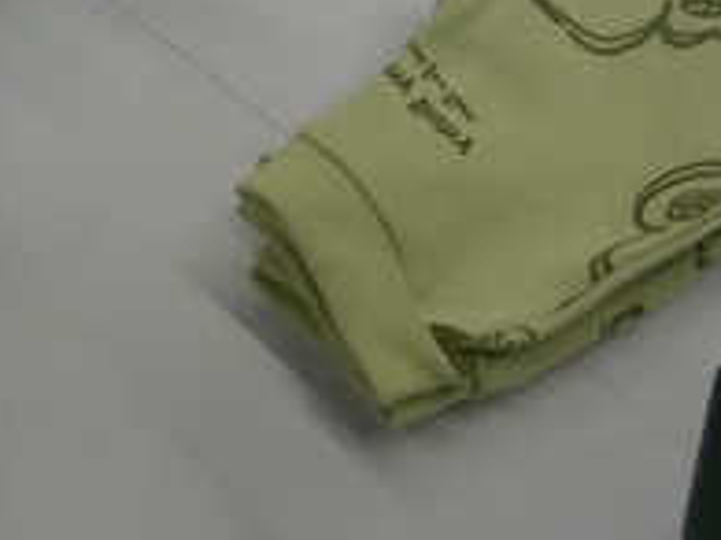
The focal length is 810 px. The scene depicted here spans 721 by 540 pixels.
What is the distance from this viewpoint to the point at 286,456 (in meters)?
0.204

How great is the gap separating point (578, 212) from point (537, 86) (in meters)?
0.040

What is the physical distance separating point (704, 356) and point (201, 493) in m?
0.133

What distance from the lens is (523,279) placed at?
20.9 cm

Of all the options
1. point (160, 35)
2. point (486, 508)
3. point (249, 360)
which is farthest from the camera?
point (160, 35)

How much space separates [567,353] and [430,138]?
0.065 metres

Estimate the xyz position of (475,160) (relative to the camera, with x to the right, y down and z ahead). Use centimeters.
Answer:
(2.8, -2.8, 22.1)

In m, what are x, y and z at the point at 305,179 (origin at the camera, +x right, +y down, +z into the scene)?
(-0.014, -0.022, 0.199)

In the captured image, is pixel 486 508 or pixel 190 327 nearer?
pixel 486 508

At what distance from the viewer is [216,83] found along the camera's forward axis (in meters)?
0.286

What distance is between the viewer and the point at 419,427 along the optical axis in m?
0.209

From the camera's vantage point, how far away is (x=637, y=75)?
0.243 meters

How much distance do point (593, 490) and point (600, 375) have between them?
31 mm

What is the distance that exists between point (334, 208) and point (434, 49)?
6.8 cm

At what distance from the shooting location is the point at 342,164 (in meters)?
0.203

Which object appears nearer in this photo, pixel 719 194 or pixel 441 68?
pixel 719 194

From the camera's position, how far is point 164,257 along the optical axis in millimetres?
242

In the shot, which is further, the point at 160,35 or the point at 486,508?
the point at 160,35

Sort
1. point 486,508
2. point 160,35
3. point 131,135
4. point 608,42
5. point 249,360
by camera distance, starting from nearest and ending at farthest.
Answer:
point 486,508 < point 249,360 < point 608,42 < point 131,135 < point 160,35

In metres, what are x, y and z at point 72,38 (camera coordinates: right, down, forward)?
(-0.111, -0.089, 0.303)

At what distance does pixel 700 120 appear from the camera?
232 mm

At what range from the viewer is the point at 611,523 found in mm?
196

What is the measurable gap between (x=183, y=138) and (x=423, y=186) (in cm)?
10.0
